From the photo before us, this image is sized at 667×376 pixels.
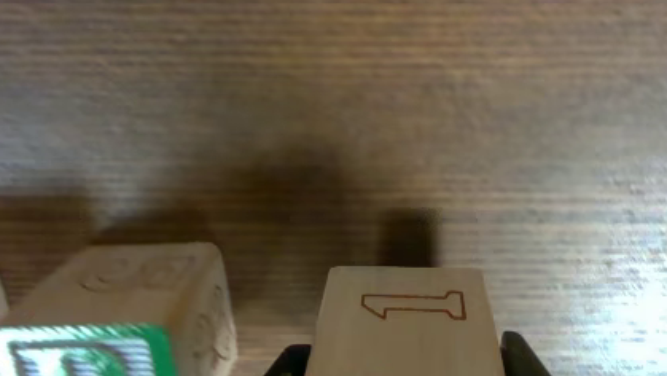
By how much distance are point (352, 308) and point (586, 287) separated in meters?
0.058

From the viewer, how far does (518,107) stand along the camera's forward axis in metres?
0.098

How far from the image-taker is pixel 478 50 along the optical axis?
9.6cm

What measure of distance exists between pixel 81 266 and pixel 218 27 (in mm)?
54

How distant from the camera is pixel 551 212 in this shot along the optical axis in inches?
4.13

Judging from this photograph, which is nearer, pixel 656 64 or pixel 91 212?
pixel 656 64

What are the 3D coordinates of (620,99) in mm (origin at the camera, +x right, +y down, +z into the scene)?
(56, -17, 96)

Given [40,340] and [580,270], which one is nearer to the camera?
[40,340]

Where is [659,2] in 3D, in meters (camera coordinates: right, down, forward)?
(0.061, -0.035, 0.090)

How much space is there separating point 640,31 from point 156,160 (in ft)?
0.322

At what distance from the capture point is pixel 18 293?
12.3 centimetres

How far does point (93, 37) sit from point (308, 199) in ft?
0.166

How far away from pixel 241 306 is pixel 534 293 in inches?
2.59

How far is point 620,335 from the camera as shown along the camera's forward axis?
113mm

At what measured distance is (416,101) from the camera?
100mm

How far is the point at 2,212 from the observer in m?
0.117

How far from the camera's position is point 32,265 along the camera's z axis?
0.120m

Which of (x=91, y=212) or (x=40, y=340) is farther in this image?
(x=91, y=212)

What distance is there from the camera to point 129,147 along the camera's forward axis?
10.9cm

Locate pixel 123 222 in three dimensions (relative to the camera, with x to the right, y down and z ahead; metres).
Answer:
(-0.044, 0.007, 0.115)

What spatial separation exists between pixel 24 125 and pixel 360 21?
70mm
